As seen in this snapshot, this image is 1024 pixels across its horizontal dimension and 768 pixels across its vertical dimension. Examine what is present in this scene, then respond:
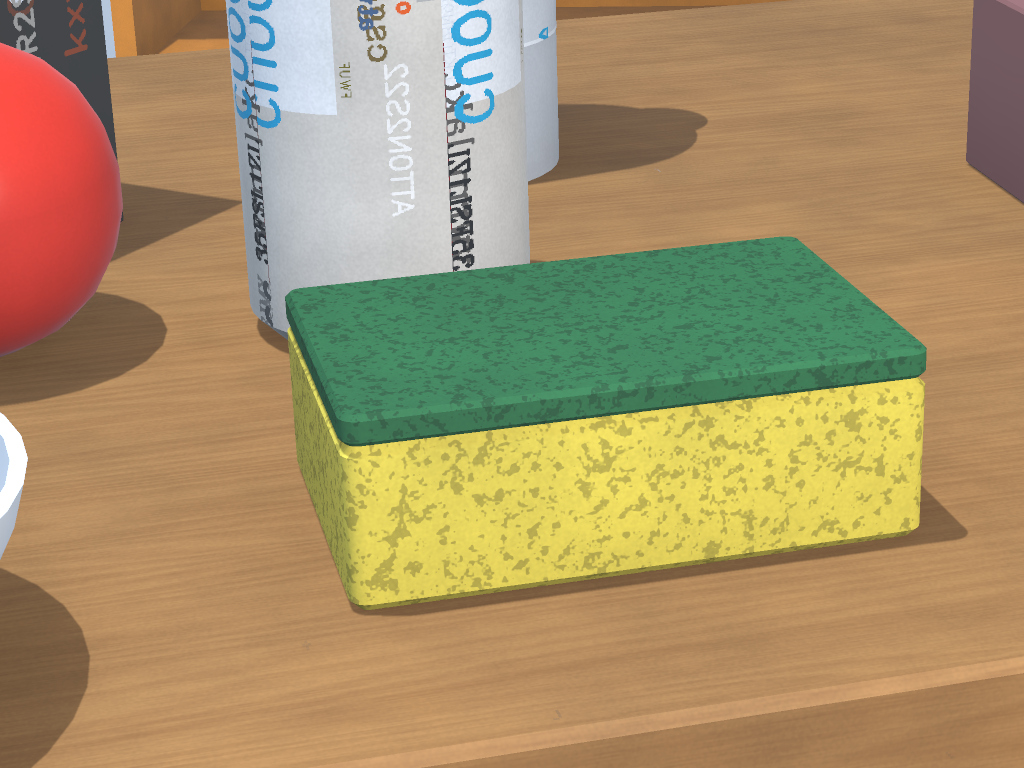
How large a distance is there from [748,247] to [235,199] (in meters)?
0.220

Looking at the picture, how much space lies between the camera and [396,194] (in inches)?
19.18

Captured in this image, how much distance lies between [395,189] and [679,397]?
4.81 inches

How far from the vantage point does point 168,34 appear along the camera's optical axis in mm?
1700

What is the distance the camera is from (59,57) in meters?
0.579

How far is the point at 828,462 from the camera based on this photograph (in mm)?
400

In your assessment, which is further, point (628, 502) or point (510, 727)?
point (628, 502)

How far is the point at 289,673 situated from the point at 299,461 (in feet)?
0.268

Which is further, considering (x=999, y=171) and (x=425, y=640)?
(x=999, y=171)

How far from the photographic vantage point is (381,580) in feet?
1.271

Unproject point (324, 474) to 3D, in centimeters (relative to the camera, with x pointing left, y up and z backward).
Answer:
(3.5, -1.7, -40.5)

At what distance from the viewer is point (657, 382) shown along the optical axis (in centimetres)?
38.7

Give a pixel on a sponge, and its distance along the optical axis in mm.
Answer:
(600, 418), 388 mm

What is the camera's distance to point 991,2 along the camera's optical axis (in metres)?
0.609

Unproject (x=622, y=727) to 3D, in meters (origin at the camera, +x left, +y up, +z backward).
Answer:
(-0.018, -0.056, -0.353)

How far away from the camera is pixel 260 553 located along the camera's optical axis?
1.359 feet

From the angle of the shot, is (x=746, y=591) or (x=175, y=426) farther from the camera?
(x=175, y=426)

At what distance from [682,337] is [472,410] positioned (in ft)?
0.160
